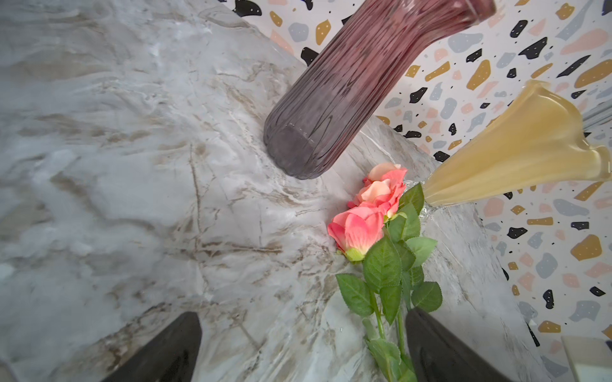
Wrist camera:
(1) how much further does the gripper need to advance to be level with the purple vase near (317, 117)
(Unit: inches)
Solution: 6.9 in
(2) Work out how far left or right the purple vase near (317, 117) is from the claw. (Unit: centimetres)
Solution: right 1.6 cm
